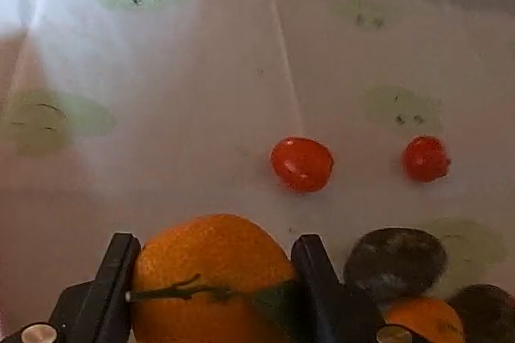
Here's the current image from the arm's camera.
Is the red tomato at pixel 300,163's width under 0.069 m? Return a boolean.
true
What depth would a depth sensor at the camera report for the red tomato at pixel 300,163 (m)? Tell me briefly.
Somewhere near 0.221 m.
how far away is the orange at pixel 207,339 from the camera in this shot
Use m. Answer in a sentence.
I'd estimate 0.090 m.
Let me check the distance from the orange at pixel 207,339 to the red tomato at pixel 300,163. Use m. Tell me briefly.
Straight line: 0.140 m.
